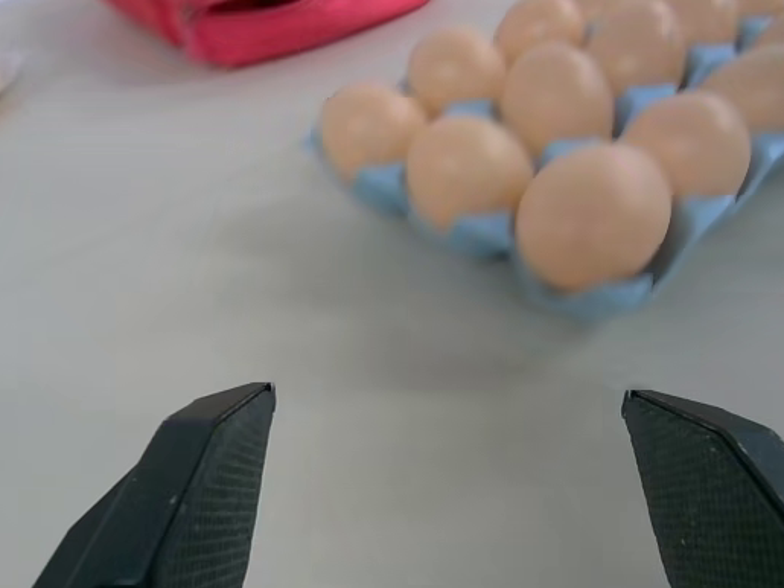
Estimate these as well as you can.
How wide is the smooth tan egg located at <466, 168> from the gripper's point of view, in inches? 1.6 in
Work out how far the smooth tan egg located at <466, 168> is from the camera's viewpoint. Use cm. 18.3 cm
